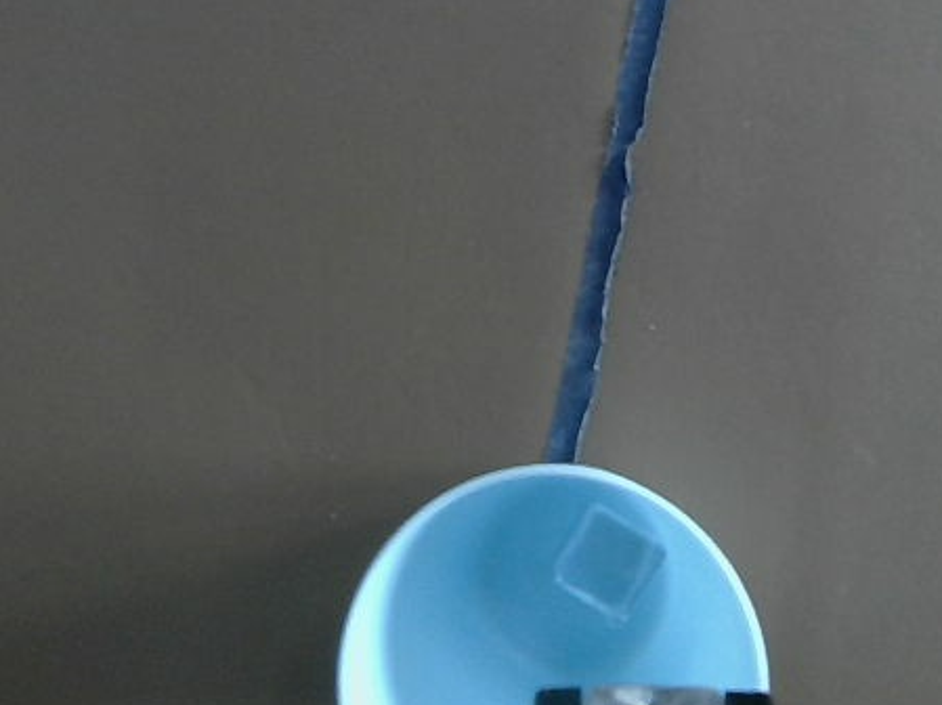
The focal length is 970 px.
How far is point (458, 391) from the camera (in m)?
0.264
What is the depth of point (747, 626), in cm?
17.7
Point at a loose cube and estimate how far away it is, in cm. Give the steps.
Position in the image: (607, 567)
Endpoints: (568, 541), (644, 586)
Apparent span = √((644 - 568)² + (586 - 541)²) = 88 px
Physical span ≈ 2.2 cm
Depth = focal length · physical span / apparent span = 970 · 2.2 / 88 = 24.2 cm
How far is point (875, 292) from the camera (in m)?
0.261
